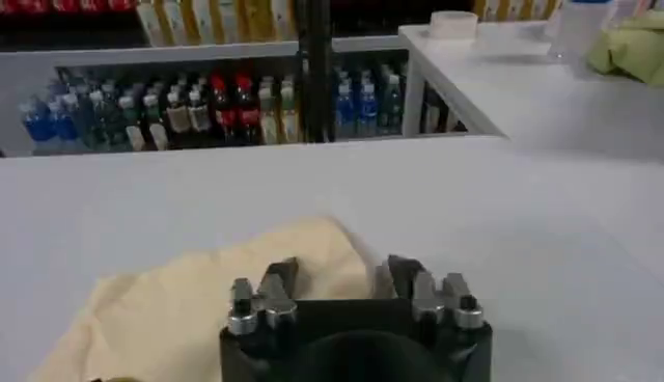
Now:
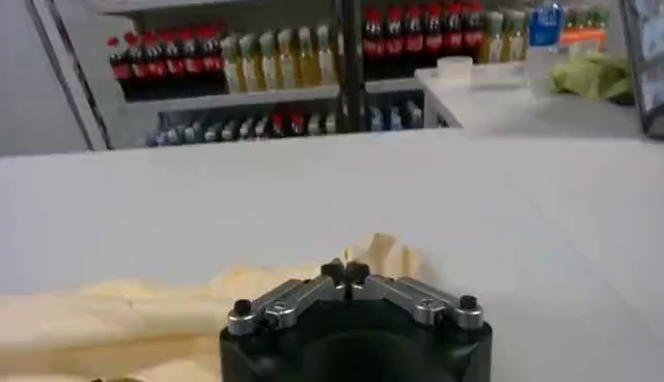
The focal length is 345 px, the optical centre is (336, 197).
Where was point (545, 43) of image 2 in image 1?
[594, 0]
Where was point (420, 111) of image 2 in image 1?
[398, 77]
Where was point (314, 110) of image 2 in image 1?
[266, 72]
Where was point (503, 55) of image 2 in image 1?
[501, 11]
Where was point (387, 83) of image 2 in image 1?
[360, 40]
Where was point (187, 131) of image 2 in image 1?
[94, 95]
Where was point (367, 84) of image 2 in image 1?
[334, 40]
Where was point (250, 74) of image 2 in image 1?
[176, 18]
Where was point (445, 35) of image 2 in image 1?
out of view
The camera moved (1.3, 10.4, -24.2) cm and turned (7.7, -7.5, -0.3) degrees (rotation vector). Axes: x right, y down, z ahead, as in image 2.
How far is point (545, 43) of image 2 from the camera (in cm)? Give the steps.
Match in image 1: (594, 0)
Lens distortion: small
Corrected for the turn = (594, 0) rotated by (-7.7, 7.5, 0.3) degrees = (652, 41)
Shift in x = 652 − 545 = 107 px
Pixels from centre = 652 − 336 = 316 px
Depth = (focal length × move right − pixels from centre × move ahead) ÷ shift = (345 × 1.3 − 316 × (-24.2)) ÷ 107 = (448.5 − (-7647.2)) ÷ 107 = 8095.7 ÷ 107 = 75.7 cm
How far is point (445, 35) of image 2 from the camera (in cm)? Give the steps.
Match in image 1: out of view, so can't triangulate
Estimated depth ≈ 122.9 cm
